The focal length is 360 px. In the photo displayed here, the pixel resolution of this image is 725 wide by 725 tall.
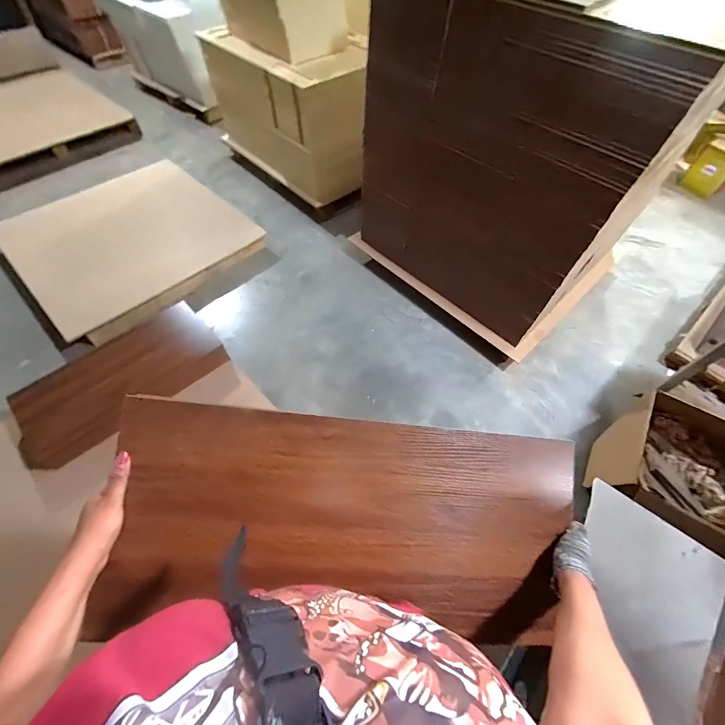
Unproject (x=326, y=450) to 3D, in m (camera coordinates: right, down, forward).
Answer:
(-0.055, 0.133, 0.544)

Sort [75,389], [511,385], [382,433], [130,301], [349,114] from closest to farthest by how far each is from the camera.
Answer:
[382,433] < [75,389] < [511,385] < [349,114] < [130,301]

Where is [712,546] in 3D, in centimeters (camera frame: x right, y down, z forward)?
(123.9, 65.2, 127.1)

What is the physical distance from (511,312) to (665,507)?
37.61 inches

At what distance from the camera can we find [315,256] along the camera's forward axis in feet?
7.62

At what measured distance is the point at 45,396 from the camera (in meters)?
1.36

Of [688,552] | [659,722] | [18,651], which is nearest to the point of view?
[18,651]

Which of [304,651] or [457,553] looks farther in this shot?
[457,553]

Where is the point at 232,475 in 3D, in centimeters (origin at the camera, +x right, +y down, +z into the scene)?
(-18.8, 16.3, 51.9)

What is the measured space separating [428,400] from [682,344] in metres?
1.45

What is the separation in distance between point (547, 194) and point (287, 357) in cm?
129.9

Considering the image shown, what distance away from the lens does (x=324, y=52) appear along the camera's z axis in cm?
212.0

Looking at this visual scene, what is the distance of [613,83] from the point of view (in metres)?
1.01

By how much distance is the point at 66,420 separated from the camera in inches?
53.19

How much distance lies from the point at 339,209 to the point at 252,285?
85.9 cm

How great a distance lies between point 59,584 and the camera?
0.39m

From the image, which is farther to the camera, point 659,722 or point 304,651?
point 659,722

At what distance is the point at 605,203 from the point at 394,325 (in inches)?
41.53

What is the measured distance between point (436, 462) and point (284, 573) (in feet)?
0.92

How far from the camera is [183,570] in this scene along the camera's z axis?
508mm

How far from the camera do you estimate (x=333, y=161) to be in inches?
88.63

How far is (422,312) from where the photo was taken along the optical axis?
2.00 m

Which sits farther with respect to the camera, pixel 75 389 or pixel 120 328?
pixel 120 328
